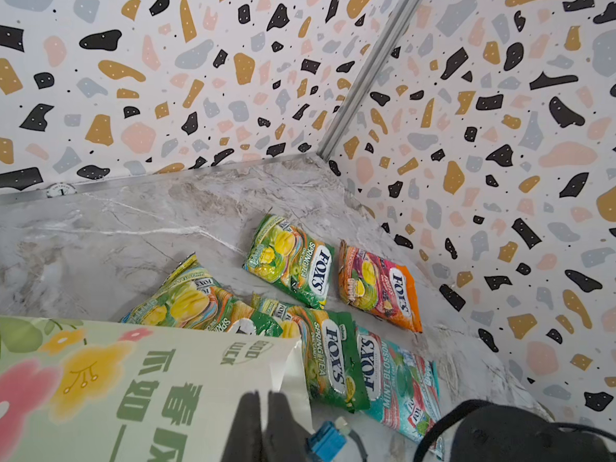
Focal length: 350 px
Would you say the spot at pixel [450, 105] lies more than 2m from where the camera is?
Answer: no
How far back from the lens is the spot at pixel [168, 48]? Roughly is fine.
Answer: 0.47m
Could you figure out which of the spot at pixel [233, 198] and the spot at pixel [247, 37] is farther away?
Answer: the spot at pixel [233, 198]
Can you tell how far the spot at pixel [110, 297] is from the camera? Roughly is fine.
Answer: 0.42m
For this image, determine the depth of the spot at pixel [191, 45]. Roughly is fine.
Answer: 0.49m
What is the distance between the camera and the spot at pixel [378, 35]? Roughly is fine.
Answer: 0.75m
